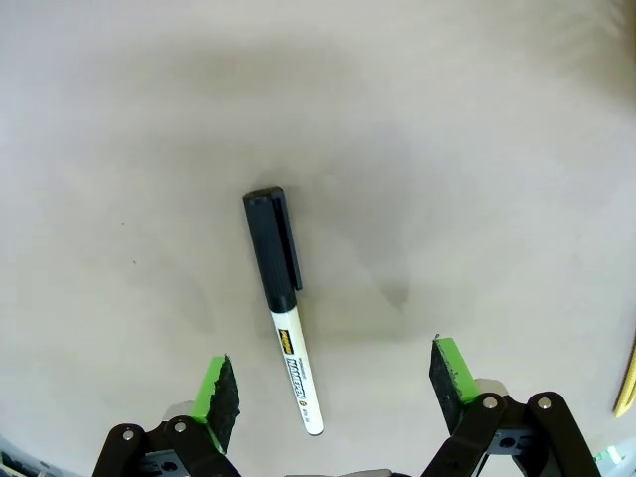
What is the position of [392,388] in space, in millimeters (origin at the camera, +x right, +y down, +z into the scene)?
(41, 79, 181)

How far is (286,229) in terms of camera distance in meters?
0.14

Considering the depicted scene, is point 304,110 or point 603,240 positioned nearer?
point 304,110

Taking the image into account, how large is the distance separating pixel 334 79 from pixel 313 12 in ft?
0.09

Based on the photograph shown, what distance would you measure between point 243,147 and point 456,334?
5.29 inches

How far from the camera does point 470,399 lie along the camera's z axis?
0.09 meters

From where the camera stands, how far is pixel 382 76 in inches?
4.82

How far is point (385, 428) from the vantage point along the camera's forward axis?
195 millimetres

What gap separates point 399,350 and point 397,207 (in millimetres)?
74

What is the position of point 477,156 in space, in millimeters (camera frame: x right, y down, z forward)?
(66, -35, 136)

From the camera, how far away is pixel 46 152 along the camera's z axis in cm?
12.2

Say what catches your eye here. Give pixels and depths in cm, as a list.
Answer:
- marker (280, 297): 14.4 cm

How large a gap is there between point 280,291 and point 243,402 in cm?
8.1

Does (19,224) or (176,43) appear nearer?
(176,43)

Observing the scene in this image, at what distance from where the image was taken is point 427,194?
0.463ft

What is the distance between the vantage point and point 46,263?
0.466 feet

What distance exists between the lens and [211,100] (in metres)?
0.12
